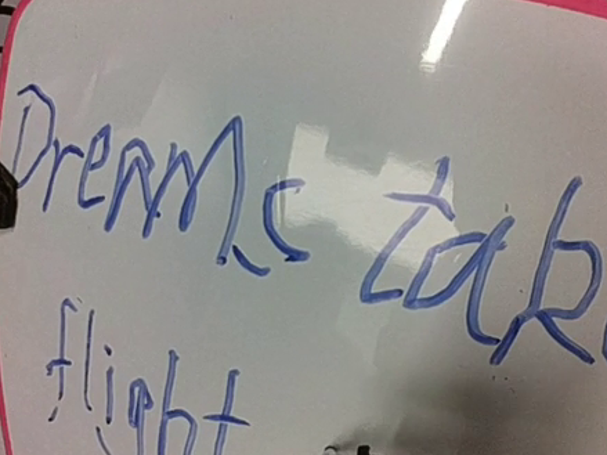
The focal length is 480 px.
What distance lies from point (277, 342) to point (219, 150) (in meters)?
0.059

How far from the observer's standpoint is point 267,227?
13.5 cm

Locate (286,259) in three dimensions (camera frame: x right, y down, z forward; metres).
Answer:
(-0.005, 0.009, 0.134)

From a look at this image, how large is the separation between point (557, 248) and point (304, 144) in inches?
2.83

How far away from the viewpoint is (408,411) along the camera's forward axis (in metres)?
0.125

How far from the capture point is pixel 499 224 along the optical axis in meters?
0.112

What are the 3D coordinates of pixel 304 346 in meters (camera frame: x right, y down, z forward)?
(0.000, 0.034, 0.135)

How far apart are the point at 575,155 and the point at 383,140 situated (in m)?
0.049

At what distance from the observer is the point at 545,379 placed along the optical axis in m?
0.110

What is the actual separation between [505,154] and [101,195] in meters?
0.131

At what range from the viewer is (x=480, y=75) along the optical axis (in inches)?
4.31

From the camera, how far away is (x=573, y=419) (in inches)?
4.22

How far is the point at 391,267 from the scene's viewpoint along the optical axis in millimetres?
123

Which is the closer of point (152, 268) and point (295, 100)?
point (295, 100)

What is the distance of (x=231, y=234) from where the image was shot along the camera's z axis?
0.459 ft

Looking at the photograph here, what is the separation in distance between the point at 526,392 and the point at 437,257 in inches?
1.74

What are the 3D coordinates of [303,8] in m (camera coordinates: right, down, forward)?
(-0.001, -0.061, 0.125)

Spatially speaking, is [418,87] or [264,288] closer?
[418,87]

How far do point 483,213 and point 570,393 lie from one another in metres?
0.054

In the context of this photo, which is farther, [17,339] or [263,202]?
[17,339]

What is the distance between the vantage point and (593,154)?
0.331 ft

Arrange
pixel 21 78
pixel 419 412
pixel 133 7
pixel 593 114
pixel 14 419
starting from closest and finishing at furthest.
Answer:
1. pixel 593 114
2. pixel 419 412
3. pixel 133 7
4. pixel 21 78
5. pixel 14 419

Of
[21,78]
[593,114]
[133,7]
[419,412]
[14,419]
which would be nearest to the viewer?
[593,114]
